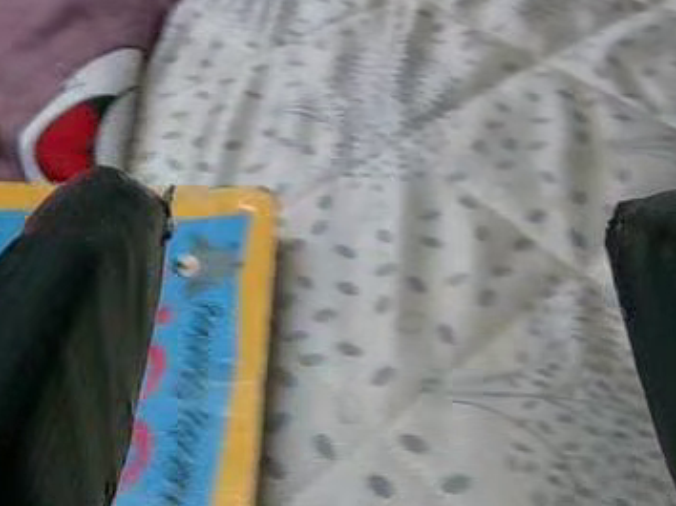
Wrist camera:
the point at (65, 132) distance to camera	32 centimeters
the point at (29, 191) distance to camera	29 centimeters
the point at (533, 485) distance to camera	24 centimeters
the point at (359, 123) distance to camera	35 centimeters
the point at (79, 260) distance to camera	7 centimeters
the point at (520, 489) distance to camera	24 centimeters
